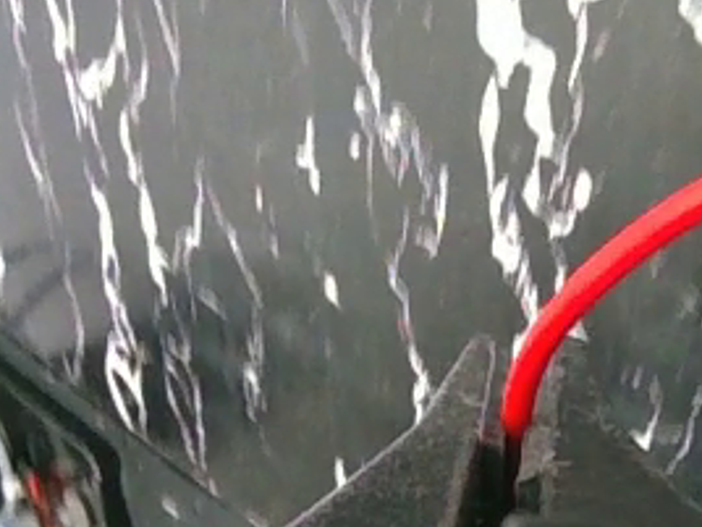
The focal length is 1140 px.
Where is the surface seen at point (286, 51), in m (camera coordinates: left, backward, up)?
(0.014, -0.280, 0.051)

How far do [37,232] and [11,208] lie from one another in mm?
21

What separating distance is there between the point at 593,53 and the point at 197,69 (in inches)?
5.73

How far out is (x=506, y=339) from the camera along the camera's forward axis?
0.243m

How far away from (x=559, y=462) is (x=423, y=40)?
15.4cm

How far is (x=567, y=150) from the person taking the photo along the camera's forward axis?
21.1cm

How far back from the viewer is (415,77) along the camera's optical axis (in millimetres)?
242

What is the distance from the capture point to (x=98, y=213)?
15.90 inches

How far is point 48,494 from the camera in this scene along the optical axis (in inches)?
20.58

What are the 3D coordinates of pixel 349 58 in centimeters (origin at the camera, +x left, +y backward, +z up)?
(-0.1, -26.0, 4.6)

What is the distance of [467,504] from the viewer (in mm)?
90

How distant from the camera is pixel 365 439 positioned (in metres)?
0.304

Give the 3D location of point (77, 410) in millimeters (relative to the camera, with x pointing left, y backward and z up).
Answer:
(104, -481, -57)

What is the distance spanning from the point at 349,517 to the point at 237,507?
30.2 cm

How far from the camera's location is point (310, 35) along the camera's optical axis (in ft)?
0.886

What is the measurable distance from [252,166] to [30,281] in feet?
0.647

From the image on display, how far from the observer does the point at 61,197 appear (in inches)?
16.76
